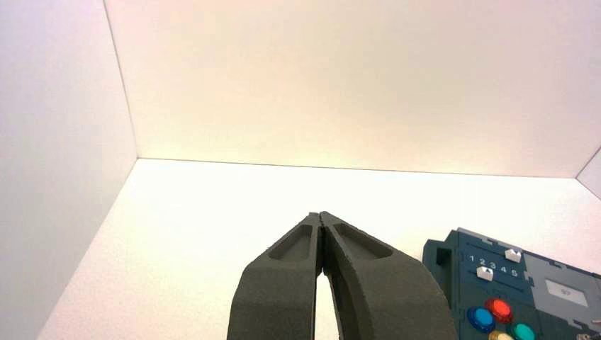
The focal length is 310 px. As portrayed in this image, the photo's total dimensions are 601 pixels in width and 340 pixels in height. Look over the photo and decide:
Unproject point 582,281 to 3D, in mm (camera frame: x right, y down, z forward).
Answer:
(417, 163, 450)

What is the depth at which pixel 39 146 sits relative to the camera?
332 mm

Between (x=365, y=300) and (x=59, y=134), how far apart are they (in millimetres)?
425

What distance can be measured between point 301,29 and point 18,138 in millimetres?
386

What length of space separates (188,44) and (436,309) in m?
0.520

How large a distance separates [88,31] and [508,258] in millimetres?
692

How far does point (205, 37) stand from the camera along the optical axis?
1.578 ft

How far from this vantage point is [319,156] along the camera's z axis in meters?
0.625

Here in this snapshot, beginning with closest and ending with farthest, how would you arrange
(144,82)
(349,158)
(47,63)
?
(47,63) < (144,82) < (349,158)

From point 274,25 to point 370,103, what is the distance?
0.703 ft

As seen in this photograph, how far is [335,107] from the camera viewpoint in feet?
1.848

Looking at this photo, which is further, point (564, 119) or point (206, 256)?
point (564, 119)

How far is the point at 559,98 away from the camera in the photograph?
575mm

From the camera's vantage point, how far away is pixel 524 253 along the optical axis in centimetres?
48.3

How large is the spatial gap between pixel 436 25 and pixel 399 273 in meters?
0.520

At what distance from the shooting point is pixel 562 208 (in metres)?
0.613

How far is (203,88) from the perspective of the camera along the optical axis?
52.9 centimetres

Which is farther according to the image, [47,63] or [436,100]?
[436,100]

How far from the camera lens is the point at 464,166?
660 millimetres

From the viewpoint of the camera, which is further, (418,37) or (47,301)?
(418,37)

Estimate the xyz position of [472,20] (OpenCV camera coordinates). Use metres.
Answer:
(0.276, -0.242, 0.486)

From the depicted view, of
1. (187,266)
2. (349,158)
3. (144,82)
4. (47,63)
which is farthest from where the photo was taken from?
(349,158)

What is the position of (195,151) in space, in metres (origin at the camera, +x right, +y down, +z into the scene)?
(-0.204, -0.038, 0.603)
